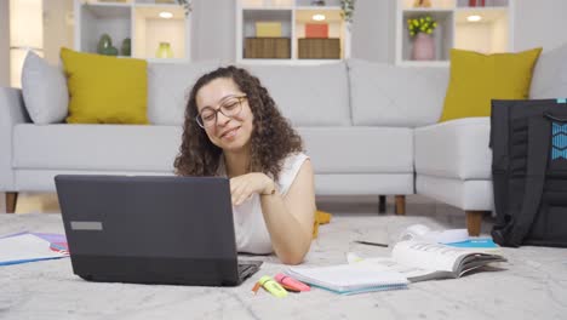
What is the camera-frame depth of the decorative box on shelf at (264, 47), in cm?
443.4
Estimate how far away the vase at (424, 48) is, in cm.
434.0
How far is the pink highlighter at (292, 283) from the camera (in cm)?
126.2
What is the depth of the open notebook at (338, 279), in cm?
127.1
